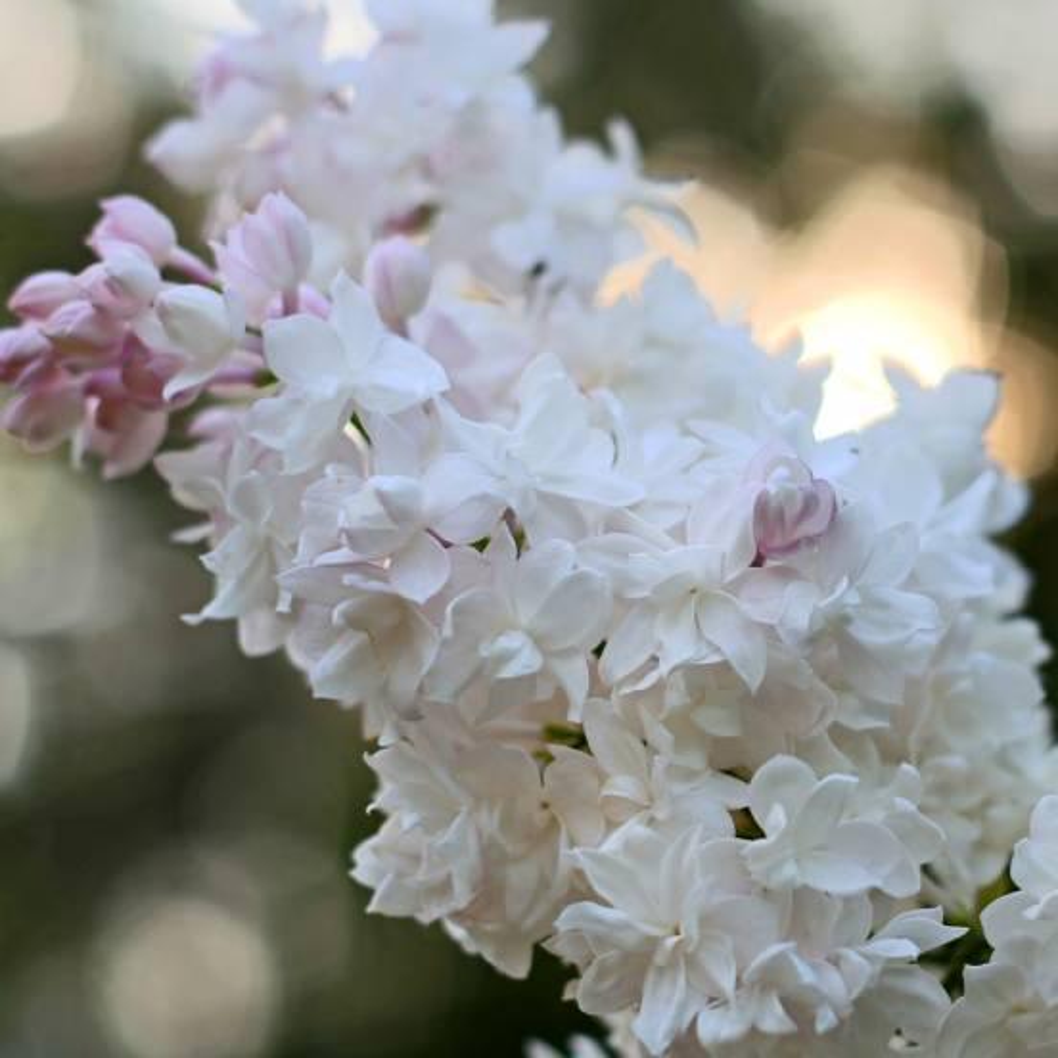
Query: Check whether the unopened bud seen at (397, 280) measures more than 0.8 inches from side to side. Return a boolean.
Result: False
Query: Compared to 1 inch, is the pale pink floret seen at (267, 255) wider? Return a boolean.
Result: False
